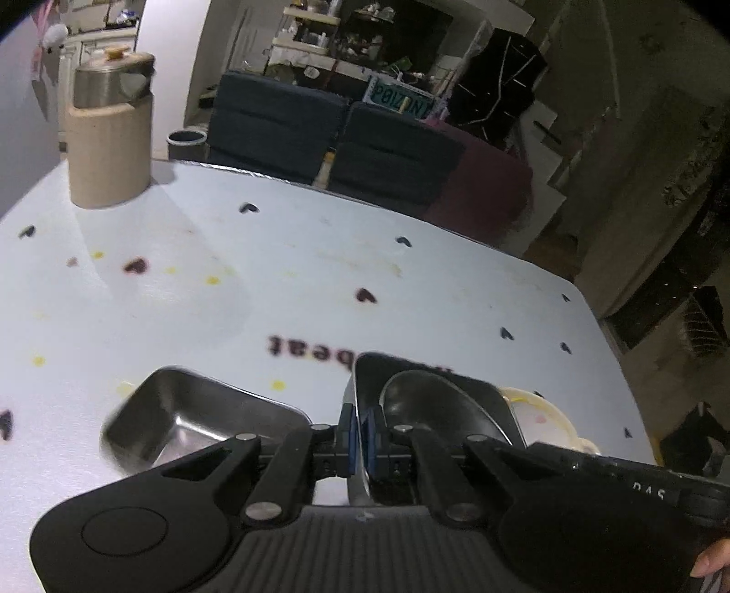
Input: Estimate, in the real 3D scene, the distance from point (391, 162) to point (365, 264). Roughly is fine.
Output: 24 inches
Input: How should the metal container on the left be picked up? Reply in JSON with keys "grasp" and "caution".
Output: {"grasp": "pinch one side wall at the rim, with one finger inside and one outside", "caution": "keep it level and avoid knocking the container beside it"}
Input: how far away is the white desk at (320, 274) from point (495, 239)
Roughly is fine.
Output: 81 inches
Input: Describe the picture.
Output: A black gripper reaches over a white table decorated with small dark hearts and yellow dots, with metal containers in front of it, a beige cylinder with a metal top at the far left, and dark chairs and cluttered shelves behind.
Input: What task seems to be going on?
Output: Handling metal containers on a table
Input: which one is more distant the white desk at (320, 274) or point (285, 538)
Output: the white desk at (320, 274)
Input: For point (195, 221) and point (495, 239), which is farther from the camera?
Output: point (495, 239)
